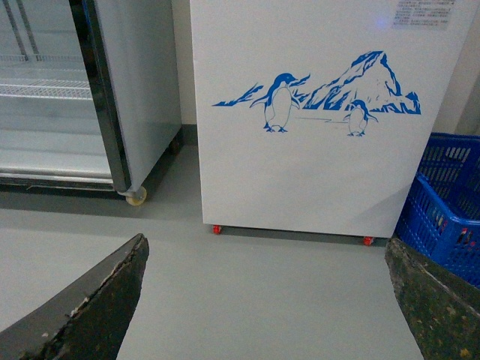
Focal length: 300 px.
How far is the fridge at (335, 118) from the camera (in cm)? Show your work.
True size ≈ 50.5 cm
Edge pixels: (197, 118), (434, 118)
Size in the image = 434 - 197 = 237 px
Distance from the camera = focal length * true size / size in the image = 300 * 50.5 / 237 = 63.9 cm
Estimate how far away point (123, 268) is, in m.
0.082
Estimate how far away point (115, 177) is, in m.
0.798
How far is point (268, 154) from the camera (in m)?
0.710
